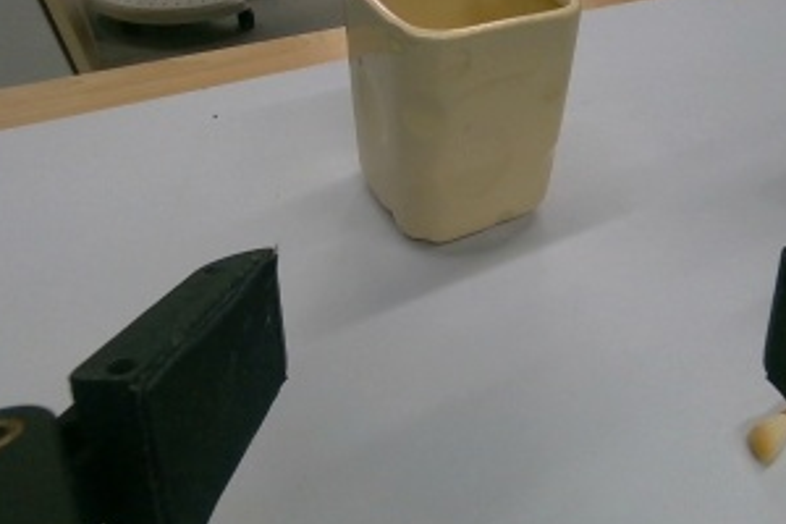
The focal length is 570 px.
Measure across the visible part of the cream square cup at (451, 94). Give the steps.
Actual span ≈ 9.5 cm
Edges: (355, 103), (566, 84)
Span in pixels = √((566 - 355)² + (103 - 84)²) = 212 px
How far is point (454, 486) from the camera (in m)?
0.195
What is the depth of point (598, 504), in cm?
19.2
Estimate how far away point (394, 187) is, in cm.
26.2
